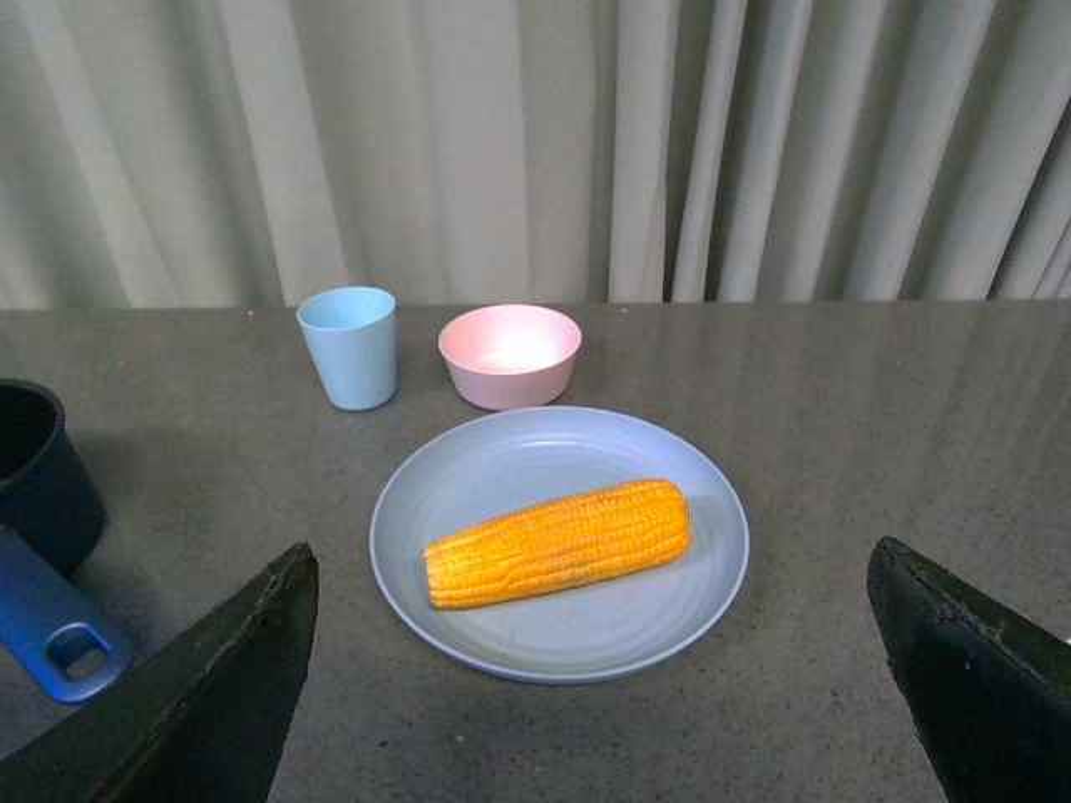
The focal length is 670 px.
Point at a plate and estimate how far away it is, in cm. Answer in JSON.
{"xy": [496, 464], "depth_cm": 47.6}
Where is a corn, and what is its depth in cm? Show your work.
Position in the image: (614, 531)
Edges: (428, 575), (687, 514)
Apparent size = sqrt((687 - 428)^2 + (575 - 514)^2) = 266 px
Actual size ≈ 14.9 cm
Depth = focal length * actual size / apparent size = 670 * 14.9 / 266 = 37.5 cm
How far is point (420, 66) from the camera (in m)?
0.598
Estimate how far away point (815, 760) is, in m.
0.307
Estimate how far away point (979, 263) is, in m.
0.691
